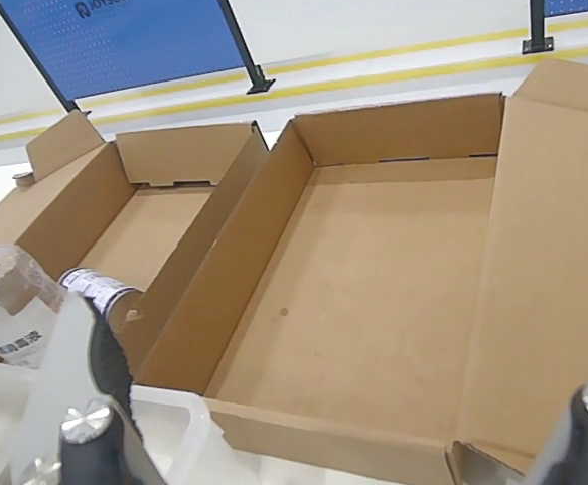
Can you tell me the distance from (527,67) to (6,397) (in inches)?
86.74

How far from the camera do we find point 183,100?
10.024 ft

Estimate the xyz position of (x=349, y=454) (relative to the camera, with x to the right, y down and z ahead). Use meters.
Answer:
(0.032, 0.120, 0.264)

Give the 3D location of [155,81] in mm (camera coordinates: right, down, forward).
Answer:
(-846, -996, 3149)

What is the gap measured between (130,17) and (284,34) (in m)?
0.90

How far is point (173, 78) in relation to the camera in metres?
3.09

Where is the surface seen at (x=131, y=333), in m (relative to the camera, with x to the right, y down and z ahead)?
(-0.122, 0.070, 0.376)

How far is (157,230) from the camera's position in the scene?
565 mm

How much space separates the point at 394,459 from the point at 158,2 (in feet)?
9.62

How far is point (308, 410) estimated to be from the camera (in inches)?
13.17

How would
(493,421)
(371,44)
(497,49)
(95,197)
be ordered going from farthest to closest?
1. (371,44)
2. (497,49)
3. (95,197)
4. (493,421)

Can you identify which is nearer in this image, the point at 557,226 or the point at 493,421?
the point at 493,421

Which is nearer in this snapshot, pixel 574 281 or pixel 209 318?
pixel 574 281

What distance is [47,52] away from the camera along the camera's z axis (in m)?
3.26

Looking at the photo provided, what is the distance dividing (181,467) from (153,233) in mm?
368

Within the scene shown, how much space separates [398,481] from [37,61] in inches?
148.35

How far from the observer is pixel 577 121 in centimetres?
37.0

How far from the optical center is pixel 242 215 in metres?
0.43

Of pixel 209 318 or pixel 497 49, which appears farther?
pixel 497 49

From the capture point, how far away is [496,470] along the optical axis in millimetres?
261

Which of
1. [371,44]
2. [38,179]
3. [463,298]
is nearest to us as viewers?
[463,298]

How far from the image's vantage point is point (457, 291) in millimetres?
358

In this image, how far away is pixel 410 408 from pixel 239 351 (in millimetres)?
150
